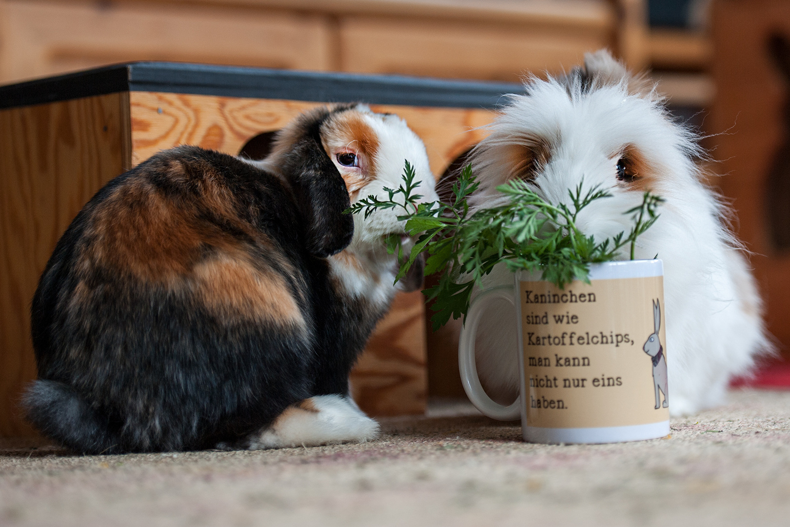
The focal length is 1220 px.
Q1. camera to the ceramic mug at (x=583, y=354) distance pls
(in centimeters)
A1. The ceramic mug at (x=583, y=354) sits about 68.2 cm away.

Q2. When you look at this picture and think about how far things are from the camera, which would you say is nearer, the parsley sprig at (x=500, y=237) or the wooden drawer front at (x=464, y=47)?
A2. The closer one is the parsley sprig.

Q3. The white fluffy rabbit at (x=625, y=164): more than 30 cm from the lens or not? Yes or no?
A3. yes

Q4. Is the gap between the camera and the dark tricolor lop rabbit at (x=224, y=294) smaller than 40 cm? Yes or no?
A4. no

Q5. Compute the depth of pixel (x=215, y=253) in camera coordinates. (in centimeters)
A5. 70.9 cm.

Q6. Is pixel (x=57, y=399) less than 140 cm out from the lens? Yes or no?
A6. yes

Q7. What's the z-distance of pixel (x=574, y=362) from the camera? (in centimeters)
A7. 68.3 cm from the camera.

